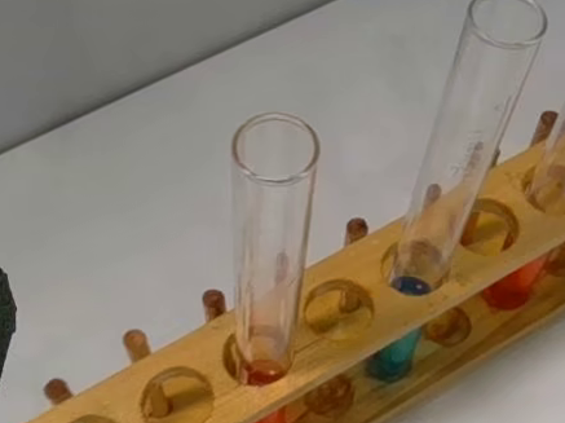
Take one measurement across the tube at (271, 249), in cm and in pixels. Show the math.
True span ≈ 1.6 cm
Opposite edges: (237, 249), (305, 249)
Span in pixels = 305 - 237 = 68 px
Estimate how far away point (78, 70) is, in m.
0.41
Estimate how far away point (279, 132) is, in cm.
17.6
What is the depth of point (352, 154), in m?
0.41
